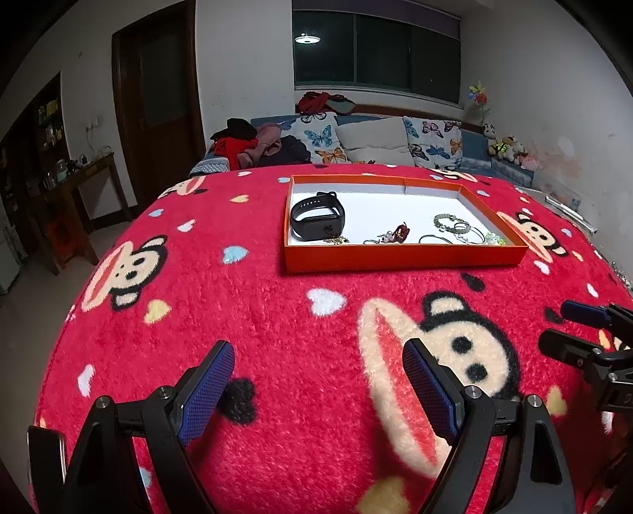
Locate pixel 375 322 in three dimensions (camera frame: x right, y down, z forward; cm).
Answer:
(4.5, 3.7, 18.4)

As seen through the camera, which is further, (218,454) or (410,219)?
(410,219)

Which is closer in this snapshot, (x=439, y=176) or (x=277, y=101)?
(x=439, y=176)

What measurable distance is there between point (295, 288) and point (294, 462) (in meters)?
0.142

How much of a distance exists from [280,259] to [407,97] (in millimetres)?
2791

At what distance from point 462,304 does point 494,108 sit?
9.229ft

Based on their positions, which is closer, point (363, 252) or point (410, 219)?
point (363, 252)

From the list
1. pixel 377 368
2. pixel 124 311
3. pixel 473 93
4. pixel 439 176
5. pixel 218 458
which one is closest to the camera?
pixel 218 458

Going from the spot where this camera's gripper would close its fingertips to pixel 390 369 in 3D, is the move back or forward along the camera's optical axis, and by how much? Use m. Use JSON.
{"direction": "forward", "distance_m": 0.022}

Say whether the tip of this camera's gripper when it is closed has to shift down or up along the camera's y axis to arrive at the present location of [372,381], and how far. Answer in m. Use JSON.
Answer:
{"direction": "down", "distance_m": 0.035}

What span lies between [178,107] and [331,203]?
2297mm

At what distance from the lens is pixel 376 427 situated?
12.2 centimetres

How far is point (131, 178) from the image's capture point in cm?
170.6

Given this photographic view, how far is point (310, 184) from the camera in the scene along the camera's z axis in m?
0.354

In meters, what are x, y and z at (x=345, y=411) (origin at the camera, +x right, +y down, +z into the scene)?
(0.017, 0.083, 0.131)

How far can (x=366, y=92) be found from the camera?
194.9cm

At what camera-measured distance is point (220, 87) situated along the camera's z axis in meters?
1.405

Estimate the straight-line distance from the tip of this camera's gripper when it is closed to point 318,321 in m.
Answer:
0.055

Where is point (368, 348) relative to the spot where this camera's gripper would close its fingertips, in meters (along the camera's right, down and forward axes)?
(0.036, 0.018, 0.035)

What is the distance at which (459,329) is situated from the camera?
0.172m

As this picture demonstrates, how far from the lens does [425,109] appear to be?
2070 mm

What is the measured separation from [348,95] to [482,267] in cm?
249.4

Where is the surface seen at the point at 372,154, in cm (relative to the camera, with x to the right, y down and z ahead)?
(40.7, -88.9, 160.2)

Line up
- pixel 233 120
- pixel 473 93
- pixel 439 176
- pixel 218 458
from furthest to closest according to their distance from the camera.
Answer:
pixel 473 93 → pixel 233 120 → pixel 439 176 → pixel 218 458

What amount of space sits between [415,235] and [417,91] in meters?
2.930

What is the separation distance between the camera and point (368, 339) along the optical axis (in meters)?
0.172

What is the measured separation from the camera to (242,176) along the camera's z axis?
46.6 cm
